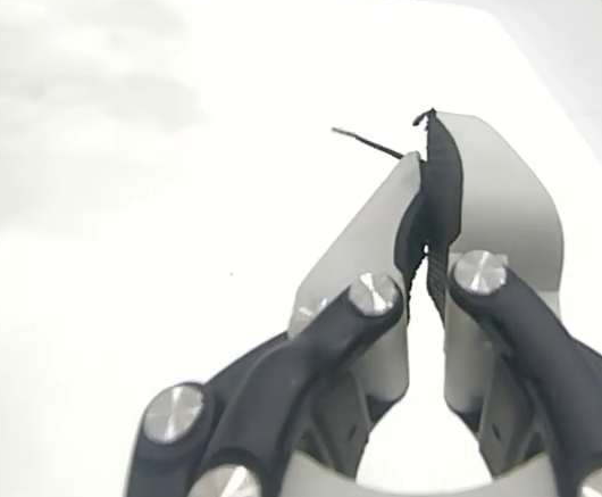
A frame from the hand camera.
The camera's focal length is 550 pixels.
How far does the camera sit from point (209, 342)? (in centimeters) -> Roughly 33 cm from the viewpoint.
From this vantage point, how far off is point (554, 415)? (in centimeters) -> Estimated at 7 cm.
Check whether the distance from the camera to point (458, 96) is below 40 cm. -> no
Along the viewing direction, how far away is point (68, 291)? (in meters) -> Its depth is about 0.33 m.
